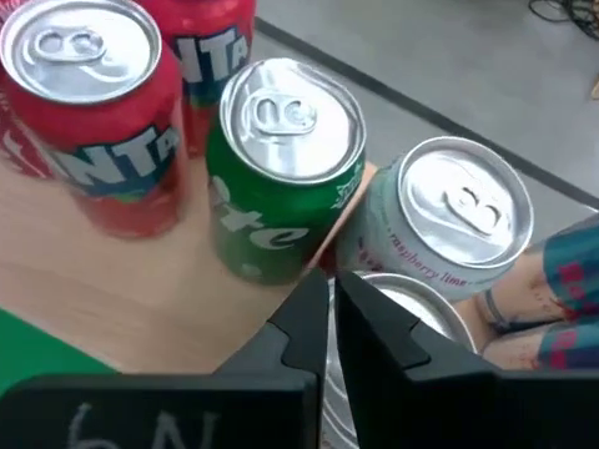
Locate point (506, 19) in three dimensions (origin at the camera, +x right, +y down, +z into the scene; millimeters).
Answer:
(1005, -998, 1943)

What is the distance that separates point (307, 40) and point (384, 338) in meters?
1.765

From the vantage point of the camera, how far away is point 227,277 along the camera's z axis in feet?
0.795

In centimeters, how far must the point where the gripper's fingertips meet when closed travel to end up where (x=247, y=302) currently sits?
13.9

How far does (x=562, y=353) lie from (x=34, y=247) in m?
0.277

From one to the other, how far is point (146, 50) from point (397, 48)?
1.795 m

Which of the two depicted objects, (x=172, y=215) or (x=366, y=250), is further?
(x=172, y=215)

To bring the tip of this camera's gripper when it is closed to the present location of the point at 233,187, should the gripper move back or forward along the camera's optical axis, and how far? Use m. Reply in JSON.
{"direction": "forward", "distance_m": 0.038}

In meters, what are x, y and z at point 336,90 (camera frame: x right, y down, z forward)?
(0.014, -0.050, 0.152)

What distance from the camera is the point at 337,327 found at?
0.323 ft

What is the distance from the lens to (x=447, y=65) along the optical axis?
68.70 inches

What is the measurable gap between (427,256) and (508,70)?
201.9 cm

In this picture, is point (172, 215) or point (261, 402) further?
point (172, 215)

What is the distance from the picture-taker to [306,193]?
143 mm

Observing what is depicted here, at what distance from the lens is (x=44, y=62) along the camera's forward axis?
0.452 ft

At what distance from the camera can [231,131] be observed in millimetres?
141

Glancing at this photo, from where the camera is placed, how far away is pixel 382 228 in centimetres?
15.0

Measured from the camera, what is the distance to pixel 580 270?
0.632 feet

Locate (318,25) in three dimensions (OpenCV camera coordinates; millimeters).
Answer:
(82, -842, 1699)

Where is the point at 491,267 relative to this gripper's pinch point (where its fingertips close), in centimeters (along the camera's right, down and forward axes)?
(5.6, -0.2, 3.2)

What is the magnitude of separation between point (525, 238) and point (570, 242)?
75 mm

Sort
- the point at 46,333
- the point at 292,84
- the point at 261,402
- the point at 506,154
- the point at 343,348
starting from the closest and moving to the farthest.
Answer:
the point at 261,402
the point at 343,348
the point at 292,84
the point at 46,333
the point at 506,154

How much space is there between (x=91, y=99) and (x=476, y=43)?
2.073 meters

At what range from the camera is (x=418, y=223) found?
0.144m

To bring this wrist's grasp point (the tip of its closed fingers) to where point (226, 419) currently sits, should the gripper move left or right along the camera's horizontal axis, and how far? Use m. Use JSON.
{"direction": "left", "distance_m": 0.017}

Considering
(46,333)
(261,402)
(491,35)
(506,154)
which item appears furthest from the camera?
(491,35)
